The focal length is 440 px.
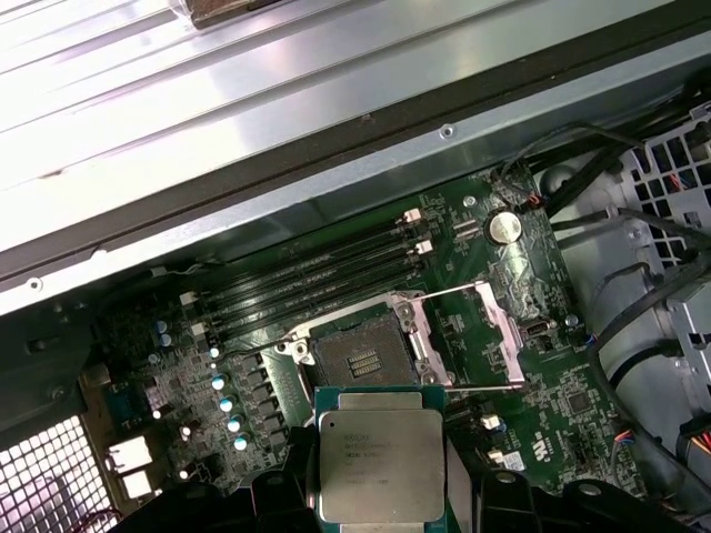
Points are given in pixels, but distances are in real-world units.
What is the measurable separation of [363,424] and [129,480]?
0.193m

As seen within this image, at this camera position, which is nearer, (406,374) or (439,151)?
(439,151)

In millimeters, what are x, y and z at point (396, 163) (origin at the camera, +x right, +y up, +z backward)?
(13, 34, -136)

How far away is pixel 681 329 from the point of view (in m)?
0.208

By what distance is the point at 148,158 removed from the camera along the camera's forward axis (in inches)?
11.86

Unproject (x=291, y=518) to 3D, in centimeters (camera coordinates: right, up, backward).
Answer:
(-1.4, -5.2, -9.2)

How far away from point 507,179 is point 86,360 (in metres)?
0.285

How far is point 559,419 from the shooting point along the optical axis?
11.11 inches

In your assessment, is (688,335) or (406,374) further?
(406,374)

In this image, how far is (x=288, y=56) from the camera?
0.300 meters

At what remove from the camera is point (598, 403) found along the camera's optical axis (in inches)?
11.09

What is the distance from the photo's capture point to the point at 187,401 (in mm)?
287

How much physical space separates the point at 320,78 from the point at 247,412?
0.755 ft

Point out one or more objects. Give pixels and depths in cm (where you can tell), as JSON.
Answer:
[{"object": "thin silver framed cpu cover", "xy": [497, 334]}, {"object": "green motherboard", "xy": [556, 401], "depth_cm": 28.2}, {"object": "thin wire levers", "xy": [450, 291]}]

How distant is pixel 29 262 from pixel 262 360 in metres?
0.165

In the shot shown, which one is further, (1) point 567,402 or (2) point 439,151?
(1) point 567,402

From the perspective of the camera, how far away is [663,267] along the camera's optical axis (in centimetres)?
28.4

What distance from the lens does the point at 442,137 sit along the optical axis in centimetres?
13.5
